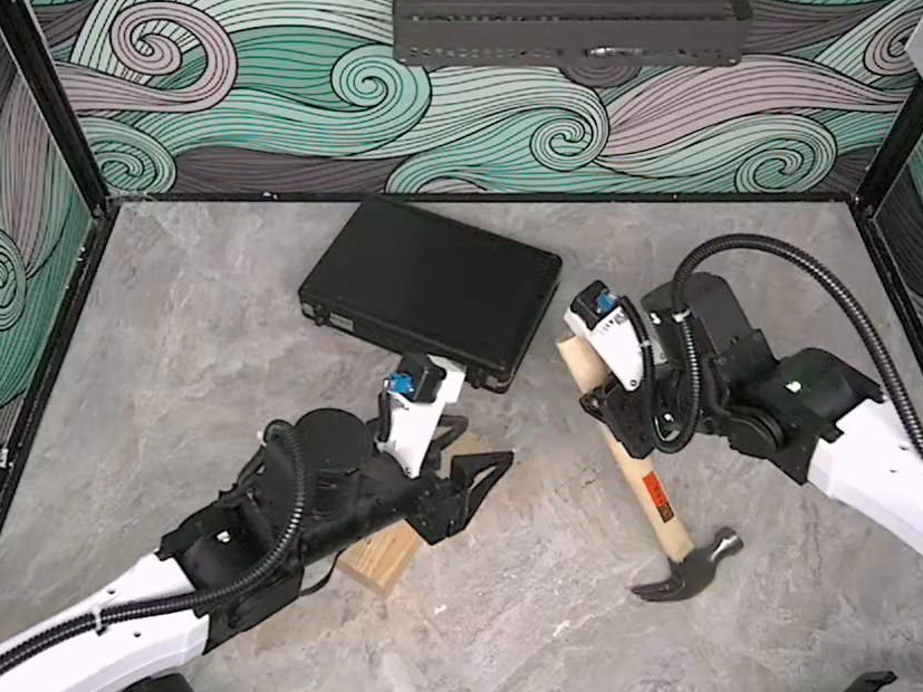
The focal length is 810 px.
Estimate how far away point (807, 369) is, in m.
0.558
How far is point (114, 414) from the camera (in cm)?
100.4
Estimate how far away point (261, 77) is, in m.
1.126
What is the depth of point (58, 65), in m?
1.095
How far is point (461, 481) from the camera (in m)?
0.643
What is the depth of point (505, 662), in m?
0.816
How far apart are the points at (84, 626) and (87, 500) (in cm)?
48.2
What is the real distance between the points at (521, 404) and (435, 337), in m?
0.139
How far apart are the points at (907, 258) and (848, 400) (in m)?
0.770
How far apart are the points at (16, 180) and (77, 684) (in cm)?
76.7
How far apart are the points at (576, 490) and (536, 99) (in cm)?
52.9
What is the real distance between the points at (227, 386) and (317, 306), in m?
0.152
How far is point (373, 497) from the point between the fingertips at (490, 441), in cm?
14.1
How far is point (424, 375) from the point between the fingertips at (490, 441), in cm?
14.3
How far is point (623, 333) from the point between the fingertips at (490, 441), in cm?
15.3
